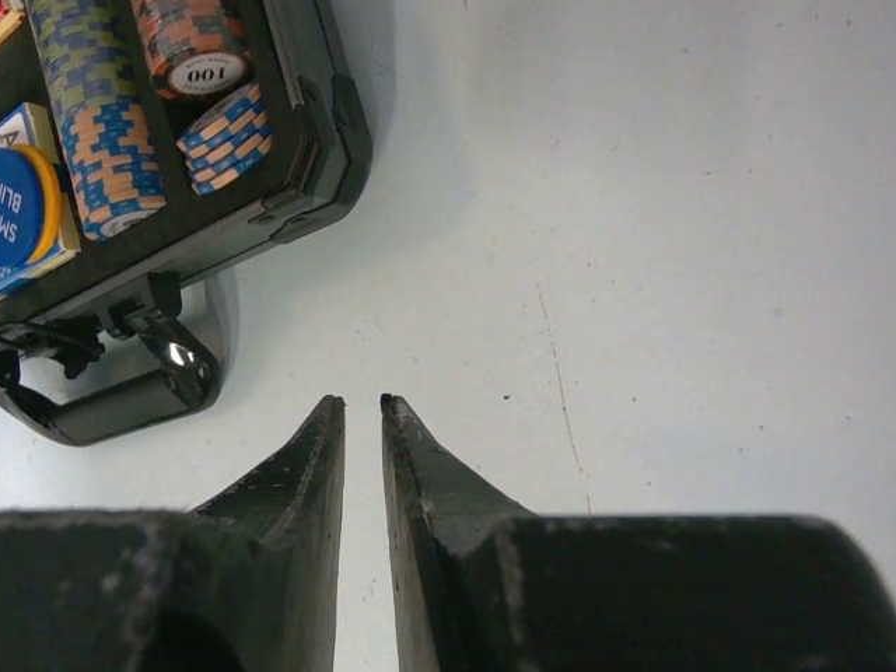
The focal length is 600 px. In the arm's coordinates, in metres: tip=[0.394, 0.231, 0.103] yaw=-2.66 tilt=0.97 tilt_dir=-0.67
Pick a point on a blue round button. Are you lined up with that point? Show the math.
Blue round button: pixel (7, 209)
Where the gripper would land, going straight down: (484, 378)
Offset right in the image ≈ -0.184 m
Offset up in the image ≈ 0.069 m
Image right, in the arm's axes = (cos(yaw), sin(yaw)) = (cos(-2.66), sin(-2.66)) = (-0.886, -0.463)
Image up, in the arm's axes = (-sin(yaw), cos(yaw)) = (0.463, -0.886)
Move = offset right × image right + offset up × image up = -0.184 × (-0.886, -0.463) + 0.069 × (0.463, -0.886) = (0.195, 0.024) m
New position = tip + move = (0.394, 0.231) + (0.195, 0.024) = (0.589, 0.255) m
Distance to move = √(0.195² + 0.024²) = 0.196 m
Lined up (within 0.02 m)? 0.196 ≥ 0.02, so no
